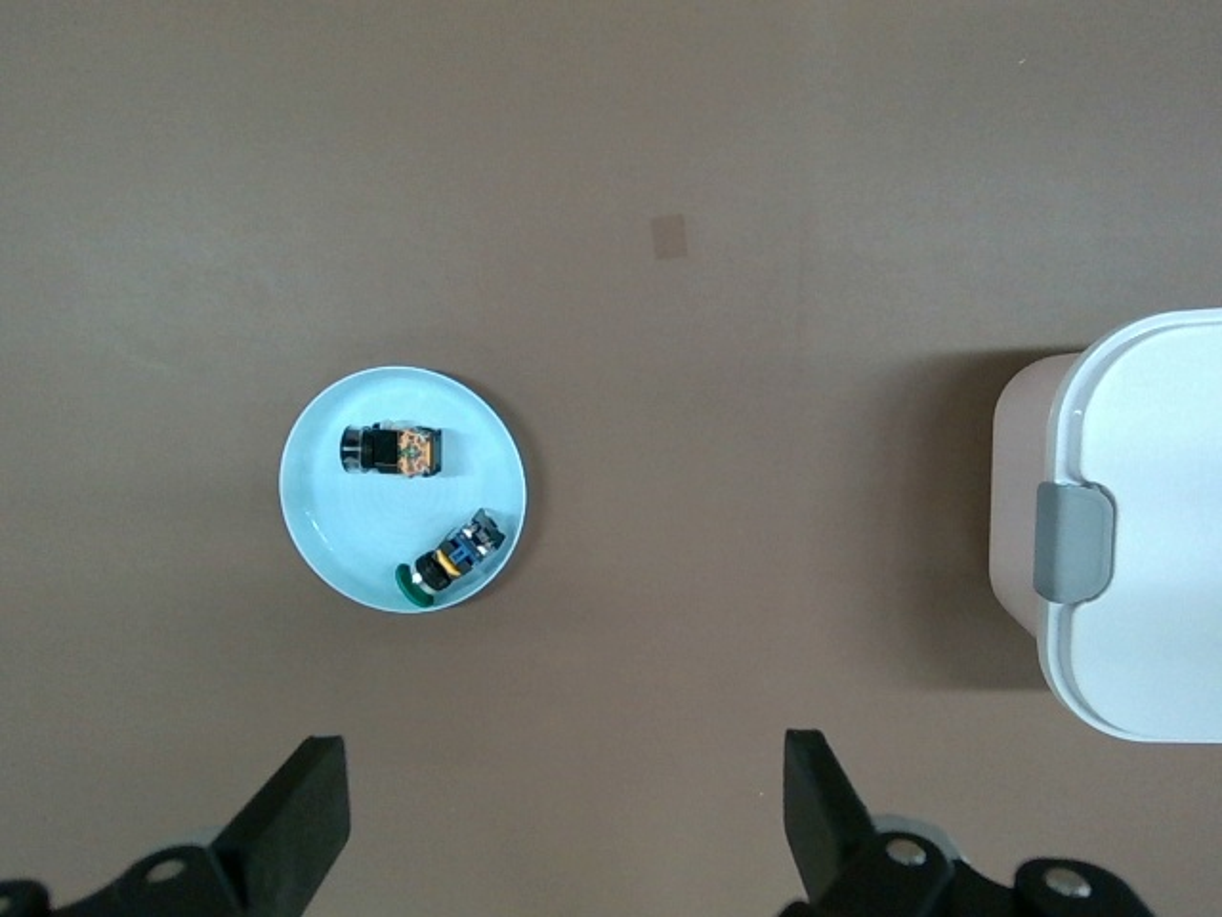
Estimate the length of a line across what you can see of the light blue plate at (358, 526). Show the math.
True size ≈ 18.6 cm
Edge pixels: (279, 490), (526, 490)
Apparent size = 526 - 279 = 247 px
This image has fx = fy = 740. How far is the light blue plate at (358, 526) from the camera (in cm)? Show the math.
Depth = focal length * true size / apparent size = 740 * 18.6 / 247 = 55.7 cm
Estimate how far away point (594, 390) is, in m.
0.55
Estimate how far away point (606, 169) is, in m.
0.52
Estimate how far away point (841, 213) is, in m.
0.52
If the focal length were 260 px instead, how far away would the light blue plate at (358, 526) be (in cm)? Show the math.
Depth = focal length * true size / apparent size = 260 * 18.6 / 247 = 19.6 cm
